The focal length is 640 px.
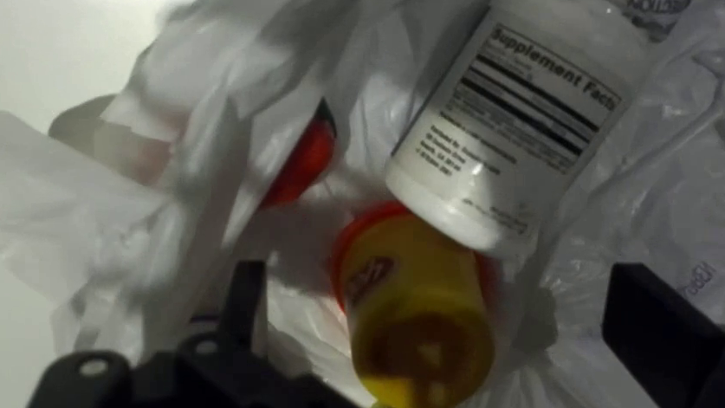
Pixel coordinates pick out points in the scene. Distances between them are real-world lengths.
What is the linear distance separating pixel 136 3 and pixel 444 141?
0.10 meters

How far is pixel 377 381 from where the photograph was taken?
0.555ft

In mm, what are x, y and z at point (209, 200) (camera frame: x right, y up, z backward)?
(-34, 1, -140)

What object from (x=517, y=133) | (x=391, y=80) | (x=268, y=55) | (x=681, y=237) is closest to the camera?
(x=268, y=55)

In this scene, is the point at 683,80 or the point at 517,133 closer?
the point at 517,133

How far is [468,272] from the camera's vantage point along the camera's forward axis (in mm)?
181

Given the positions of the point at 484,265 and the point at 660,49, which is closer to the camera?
the point at 660,49

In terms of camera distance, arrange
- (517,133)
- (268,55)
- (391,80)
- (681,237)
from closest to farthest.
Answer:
(268,55) → (517,133) → (391,80) → (681,237)

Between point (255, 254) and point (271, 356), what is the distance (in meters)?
0.04

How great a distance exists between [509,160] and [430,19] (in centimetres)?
5.1

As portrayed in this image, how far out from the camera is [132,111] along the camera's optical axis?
0.15m

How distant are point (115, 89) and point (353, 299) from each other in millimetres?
101

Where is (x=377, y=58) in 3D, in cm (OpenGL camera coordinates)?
(0.4, 4.3, -18.9)

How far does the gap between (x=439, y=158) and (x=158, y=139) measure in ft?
0.23

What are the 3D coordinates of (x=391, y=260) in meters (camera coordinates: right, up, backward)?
(0.008, -0.016, -0.182)

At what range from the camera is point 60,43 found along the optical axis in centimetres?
19.4

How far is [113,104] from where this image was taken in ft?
0.53

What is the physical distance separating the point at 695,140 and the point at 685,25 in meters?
0.04

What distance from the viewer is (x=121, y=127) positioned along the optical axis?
6.19 inches

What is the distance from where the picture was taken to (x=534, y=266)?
21.6 cm

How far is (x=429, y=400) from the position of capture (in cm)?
17.1

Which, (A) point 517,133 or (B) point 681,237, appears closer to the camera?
(A) point 517,133

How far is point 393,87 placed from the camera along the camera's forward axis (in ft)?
0.62
